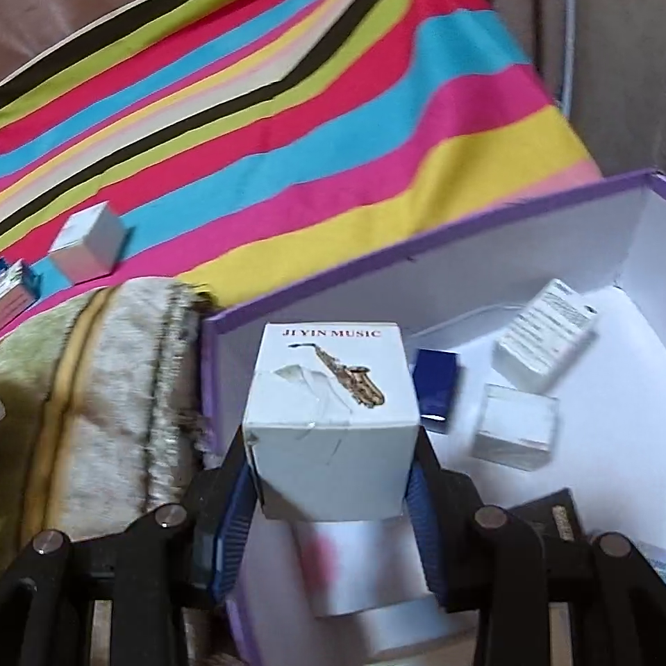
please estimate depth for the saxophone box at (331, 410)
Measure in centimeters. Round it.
10 centimeters
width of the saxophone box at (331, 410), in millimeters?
41 millimeters
